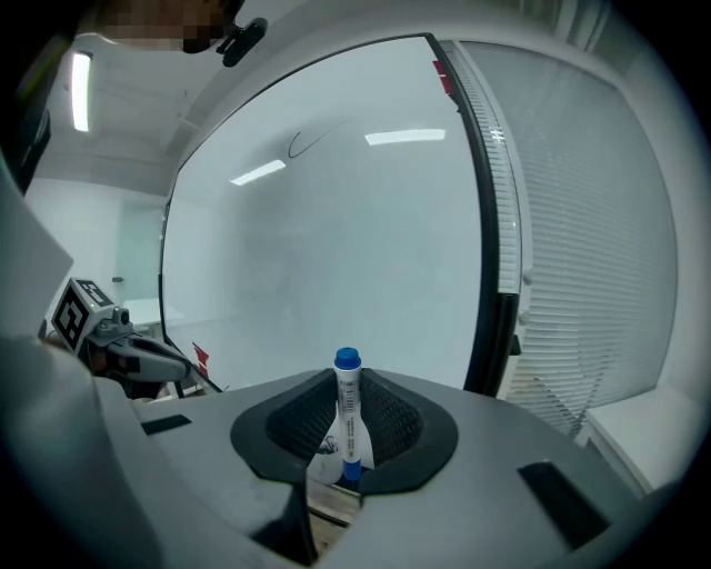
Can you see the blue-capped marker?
Yes.
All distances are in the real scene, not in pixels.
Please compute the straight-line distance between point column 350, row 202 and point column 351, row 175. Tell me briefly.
I'd say 4.1 cm.
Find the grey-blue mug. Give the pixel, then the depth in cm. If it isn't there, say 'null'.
null
